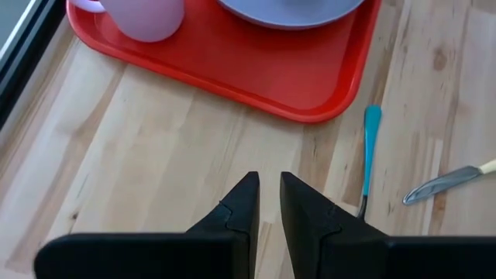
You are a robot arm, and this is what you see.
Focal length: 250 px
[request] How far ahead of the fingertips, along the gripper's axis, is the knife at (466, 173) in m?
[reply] 0.175 meters
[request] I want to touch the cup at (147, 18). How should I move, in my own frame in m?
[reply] left by 0.114 meters, up by 0.086 meters and forward by 0.183 meters
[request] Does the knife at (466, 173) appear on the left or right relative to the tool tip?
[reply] right
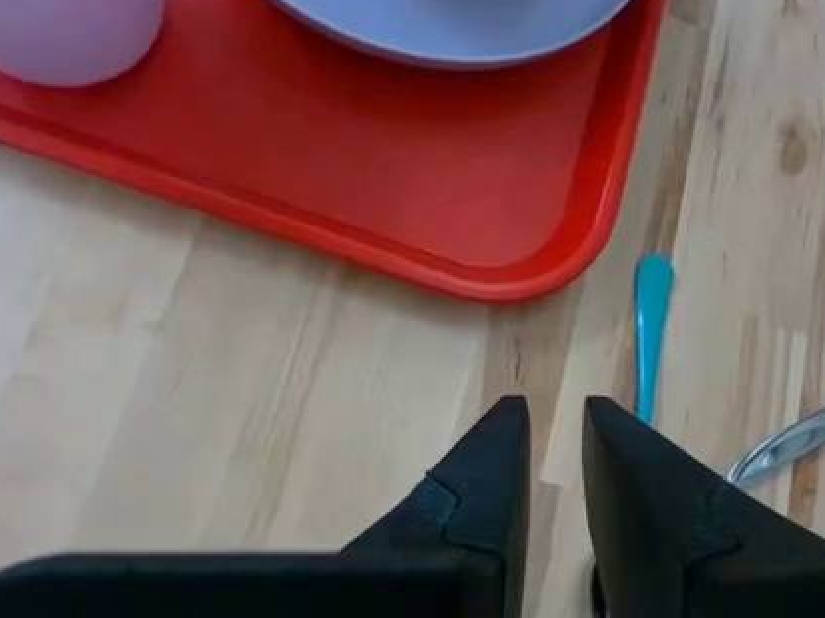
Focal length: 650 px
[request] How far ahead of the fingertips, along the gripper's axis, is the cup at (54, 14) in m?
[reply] 0.158 meters
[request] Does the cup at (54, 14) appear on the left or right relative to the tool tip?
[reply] left
